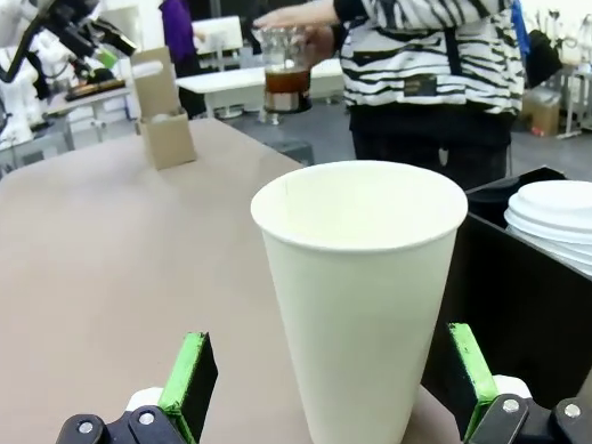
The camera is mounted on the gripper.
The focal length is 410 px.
**Estimate the camera's range to the cup at <361, 305>.**
145 millimetres

**Out of the spot at <332, 299> and the spot at <456, 266>, which is closer in?**
the spot at <332, 299>

**hey which is further back, the spot at <207, 5> or the spot at <145, 338>**
the spot at <207, 5>

**Give the depth of the spot at <566, 295> relative to the camera.**
148 millimetres

**Distance of the spot at <207, 5> relative to the cup at <361, 305>?**
6798 millimetres

**Give the depth of the spot at <175, 296> relative to the camera.**
389 millimetres

**camera to the spot at <552, 75> distance pls**
3832 millimetres

**Between the spot at <566, 295> and the spot at <332, 299>, what's the distance?**
102 millimetres

